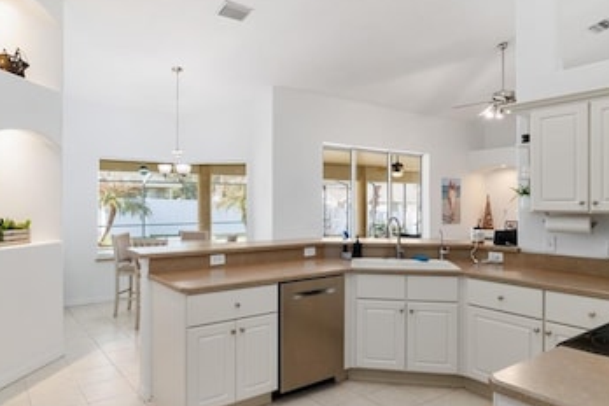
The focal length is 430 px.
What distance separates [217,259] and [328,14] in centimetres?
286

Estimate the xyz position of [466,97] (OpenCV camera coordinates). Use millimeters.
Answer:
(2686, -1779, 7372)

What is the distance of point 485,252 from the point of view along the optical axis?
12.0ft

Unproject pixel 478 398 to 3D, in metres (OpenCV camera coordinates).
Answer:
(1.22, 1.38, 3.09)

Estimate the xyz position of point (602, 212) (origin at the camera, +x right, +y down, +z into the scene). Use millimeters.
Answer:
(1948, 64, 2926)

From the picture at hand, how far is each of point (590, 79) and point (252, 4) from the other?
9.58ft

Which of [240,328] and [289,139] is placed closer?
[240,328]

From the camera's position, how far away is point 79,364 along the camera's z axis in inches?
141

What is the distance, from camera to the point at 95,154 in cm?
599

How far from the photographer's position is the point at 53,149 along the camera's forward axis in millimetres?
3662

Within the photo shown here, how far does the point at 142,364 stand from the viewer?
119 inches

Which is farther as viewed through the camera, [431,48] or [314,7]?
[431,48]

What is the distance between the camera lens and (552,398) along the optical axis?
3.77 ft

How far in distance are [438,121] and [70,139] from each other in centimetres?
599

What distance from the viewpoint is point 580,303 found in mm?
2600

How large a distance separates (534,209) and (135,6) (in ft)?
12.6

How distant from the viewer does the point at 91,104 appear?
5978 millimetres

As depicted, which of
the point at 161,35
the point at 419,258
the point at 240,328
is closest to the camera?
the point at 240,328

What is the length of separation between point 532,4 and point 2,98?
13.1 ft

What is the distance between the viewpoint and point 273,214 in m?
5.60

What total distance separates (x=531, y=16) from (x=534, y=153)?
101 cm

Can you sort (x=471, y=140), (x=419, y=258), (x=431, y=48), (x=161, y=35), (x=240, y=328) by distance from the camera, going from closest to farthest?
(x=240, y=328), (x=419, y=258), (x=161, y=35), (x=431, y=48), (x=471, y=140)

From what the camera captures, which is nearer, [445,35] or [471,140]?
[445,35]
